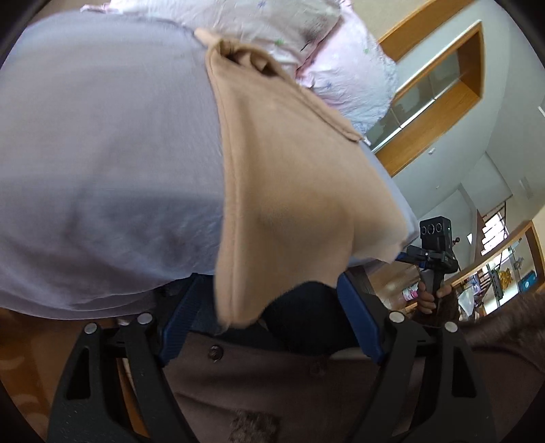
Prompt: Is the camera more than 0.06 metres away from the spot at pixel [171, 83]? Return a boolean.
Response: true

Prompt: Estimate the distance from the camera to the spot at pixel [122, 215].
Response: Roughly 0.066 metres.

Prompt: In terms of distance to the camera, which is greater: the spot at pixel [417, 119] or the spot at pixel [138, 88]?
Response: the spot at pixel [417, 119]

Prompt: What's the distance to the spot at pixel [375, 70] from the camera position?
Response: About 0.514 metres from the camera.

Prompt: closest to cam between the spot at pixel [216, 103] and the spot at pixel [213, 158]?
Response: Going with the spot at pixel [213, 158].

